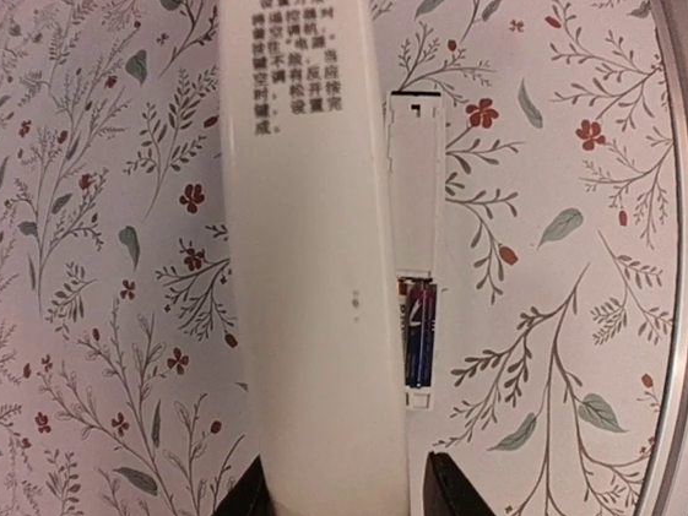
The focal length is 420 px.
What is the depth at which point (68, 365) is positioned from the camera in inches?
9.05

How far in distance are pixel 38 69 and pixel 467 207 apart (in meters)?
0.374

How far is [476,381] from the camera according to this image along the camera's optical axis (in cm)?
19.0

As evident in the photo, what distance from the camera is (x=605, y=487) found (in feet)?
0.552

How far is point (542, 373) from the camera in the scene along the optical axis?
7.26 inches

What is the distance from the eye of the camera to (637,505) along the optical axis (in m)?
0.162

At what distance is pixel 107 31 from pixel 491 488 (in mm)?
411

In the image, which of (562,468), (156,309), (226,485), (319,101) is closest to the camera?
(319,101)

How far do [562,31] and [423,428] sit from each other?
243 mm

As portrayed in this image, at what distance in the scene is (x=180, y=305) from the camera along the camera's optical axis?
0.725ft

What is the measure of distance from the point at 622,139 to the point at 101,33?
382 mm

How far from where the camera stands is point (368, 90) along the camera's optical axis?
68 mm

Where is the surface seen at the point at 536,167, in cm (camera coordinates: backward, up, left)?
(-19.9, 4.7, -10.0)

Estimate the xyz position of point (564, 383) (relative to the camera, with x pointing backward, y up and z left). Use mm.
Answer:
(-182, -62, -109)

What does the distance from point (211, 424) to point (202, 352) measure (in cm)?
4.0

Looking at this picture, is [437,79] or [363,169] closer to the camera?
[363,169]

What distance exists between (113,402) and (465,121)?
10.32 inches

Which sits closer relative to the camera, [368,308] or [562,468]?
[368,308]

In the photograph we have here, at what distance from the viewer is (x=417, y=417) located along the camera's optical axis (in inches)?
7.56

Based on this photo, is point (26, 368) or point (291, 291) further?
point (26, 368)

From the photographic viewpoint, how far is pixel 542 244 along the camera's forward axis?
194 millimetres

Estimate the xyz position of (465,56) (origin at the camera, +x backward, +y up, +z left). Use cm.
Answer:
(-21.5, 11.6, -6.9)

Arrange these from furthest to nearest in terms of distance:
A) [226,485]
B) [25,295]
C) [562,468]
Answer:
[25,295] → [226,485] → [562,468]
